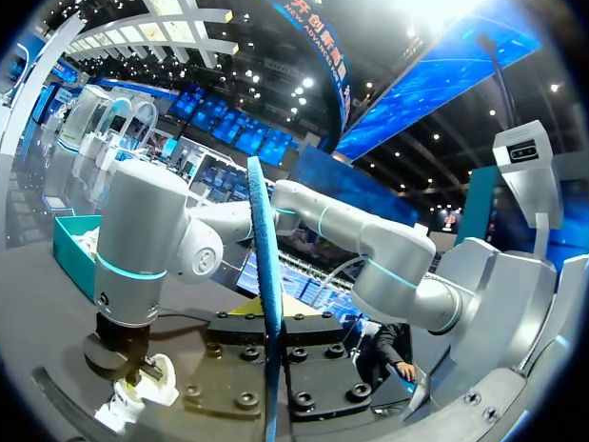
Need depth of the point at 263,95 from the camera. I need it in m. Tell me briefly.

The estimated depth of the point at 263,95 from the camera is 5.541 m.

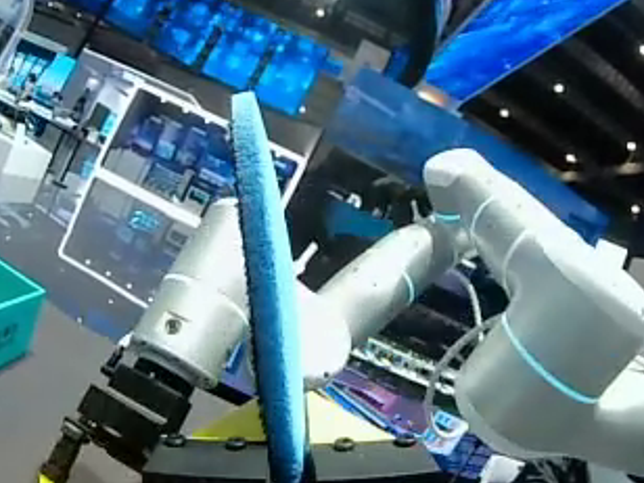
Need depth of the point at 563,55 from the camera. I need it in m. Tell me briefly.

The estimated depth of the point at 563,55 from the camera is 5.031 m.

